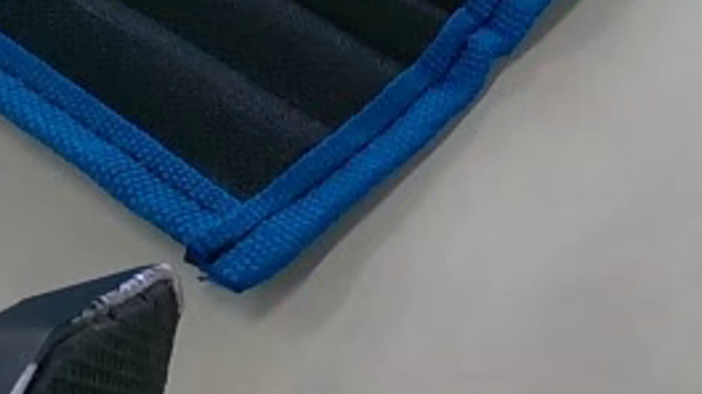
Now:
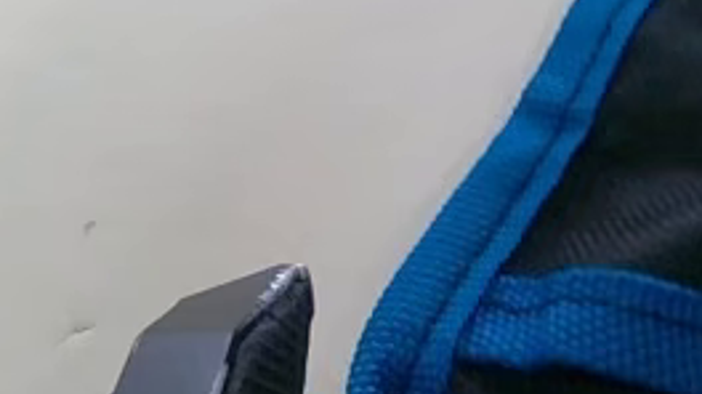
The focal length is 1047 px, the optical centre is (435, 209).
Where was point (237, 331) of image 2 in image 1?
on the gripper
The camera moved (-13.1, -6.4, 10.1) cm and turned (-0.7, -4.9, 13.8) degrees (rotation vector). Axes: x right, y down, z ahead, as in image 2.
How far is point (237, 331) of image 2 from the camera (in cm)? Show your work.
In image 1: it moves with the camera, so can't triangulate
Depth by eye ≈ 7.8 cm
